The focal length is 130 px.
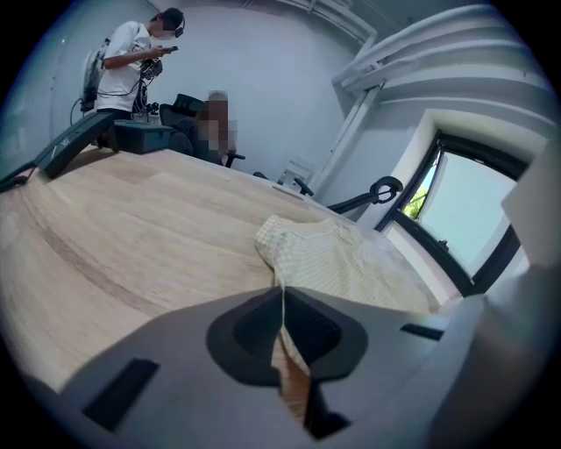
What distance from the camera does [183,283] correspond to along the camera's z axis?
91 millimetres

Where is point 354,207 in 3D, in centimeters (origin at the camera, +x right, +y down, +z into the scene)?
(36.2, -7.6, 59.9)

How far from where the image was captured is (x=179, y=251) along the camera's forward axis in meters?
0.111

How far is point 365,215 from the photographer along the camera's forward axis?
0.979m

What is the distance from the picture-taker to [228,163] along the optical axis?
1082 mm

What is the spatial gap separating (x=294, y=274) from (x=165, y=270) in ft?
0.437

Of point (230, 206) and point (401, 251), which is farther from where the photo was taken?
point (401, 251)

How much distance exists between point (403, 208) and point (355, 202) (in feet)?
2.492

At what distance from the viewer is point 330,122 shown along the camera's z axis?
55.89 inches

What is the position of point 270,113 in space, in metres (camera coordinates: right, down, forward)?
(-0.125, -1.316, 1.324)

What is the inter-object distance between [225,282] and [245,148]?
1772 mm

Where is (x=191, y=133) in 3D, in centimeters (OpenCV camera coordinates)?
(-53.1, -53.1, 61.1)

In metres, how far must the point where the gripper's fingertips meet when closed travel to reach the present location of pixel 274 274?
0.040

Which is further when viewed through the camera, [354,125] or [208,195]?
[354,125]

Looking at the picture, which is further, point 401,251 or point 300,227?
point 401,251

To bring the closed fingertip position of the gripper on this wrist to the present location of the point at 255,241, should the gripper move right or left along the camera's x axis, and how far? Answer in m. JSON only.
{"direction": "left", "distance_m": 0.042}

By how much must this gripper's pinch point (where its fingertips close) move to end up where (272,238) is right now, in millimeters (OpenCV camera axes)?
(-20, -31, 76)

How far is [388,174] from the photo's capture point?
0.813 m

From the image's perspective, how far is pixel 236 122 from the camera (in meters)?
1.333

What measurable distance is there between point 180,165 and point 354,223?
0.639m

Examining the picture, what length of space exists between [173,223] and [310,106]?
6.308 feet

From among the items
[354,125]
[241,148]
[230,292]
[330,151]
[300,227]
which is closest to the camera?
[230,292]

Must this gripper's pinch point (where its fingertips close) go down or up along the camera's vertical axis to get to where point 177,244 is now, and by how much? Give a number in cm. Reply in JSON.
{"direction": "up", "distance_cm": 3.1}

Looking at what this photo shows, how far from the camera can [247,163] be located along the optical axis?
162.8 centimetres

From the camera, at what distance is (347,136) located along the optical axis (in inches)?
46.18

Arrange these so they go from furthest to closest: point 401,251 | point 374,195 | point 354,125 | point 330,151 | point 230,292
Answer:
point 330,151
point 354,125
point 401,251
point 374,195
point 230,292

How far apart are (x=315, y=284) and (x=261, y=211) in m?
0.161
